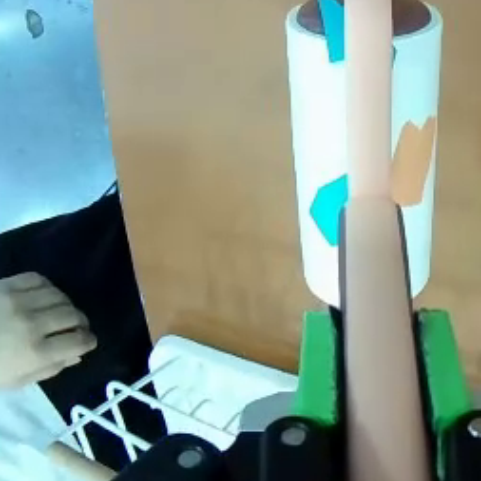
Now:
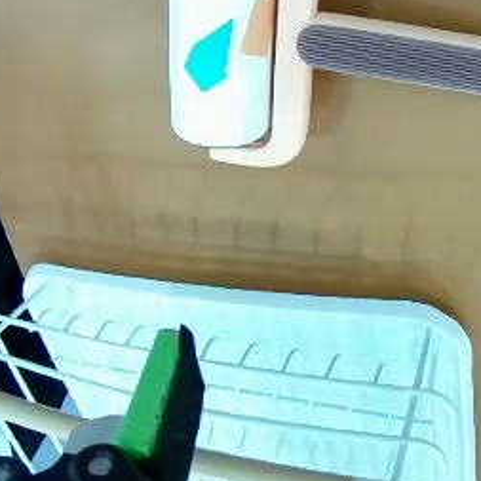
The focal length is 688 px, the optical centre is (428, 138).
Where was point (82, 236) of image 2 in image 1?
[223, 316]
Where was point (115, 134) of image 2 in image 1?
[274, 220]
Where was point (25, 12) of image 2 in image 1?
[190, 78]
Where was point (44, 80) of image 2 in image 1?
[203, 153]
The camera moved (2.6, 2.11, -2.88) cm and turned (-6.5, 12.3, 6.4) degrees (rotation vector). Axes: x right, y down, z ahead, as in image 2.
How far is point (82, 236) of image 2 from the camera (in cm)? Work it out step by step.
Match in image 1: (223, 316)
Lens distortion: too large to triangulate
Estimated depth: about 43.8 cm
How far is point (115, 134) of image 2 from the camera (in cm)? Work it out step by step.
Match in image 1: (274, 220)
Lens distortion: too large to triangulate
Estimated depth: about 38.9 cm
